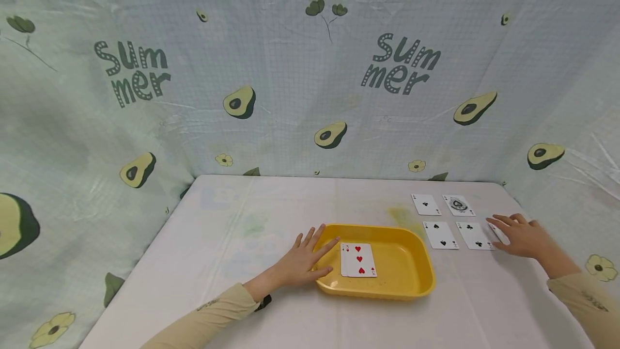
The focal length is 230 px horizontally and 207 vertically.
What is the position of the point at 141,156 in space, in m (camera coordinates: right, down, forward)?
(-0.384, -0.045, 0.520)

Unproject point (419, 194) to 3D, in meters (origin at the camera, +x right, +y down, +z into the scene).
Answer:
(0.328, 0.066, 0.713)

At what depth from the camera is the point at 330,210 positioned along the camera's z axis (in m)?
0.664

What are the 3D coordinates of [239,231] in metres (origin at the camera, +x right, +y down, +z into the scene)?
(-0.189, 0.162, 0.603)

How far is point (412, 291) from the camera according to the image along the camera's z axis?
47.9 cm

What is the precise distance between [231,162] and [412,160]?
0.574 meters

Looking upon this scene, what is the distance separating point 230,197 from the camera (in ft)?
2.284

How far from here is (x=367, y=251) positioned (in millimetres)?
554

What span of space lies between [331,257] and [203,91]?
21.85 inches

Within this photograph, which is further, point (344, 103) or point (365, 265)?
point (344, 103)

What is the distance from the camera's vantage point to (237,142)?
701 mm

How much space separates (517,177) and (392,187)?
1.176 feet

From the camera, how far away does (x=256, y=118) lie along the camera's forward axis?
643 millimetres

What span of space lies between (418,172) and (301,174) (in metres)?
0.382

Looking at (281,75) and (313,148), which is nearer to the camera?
(281,75)

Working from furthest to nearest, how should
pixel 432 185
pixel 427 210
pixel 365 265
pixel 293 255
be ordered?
pixel 432 185 → pixel 427 210 → pixel 365 265 → pixel 293 255

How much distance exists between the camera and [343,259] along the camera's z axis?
53.9 centimetres

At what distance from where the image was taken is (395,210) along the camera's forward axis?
0.660 meters

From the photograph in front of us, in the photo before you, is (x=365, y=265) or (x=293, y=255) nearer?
(x=293, y=255)

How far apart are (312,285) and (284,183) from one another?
1.191 feet

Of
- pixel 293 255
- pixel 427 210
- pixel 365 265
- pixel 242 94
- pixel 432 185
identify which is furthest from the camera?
pixel 432 185

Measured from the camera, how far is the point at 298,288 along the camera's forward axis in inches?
18.98

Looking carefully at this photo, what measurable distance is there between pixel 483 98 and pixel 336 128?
37.7 cm
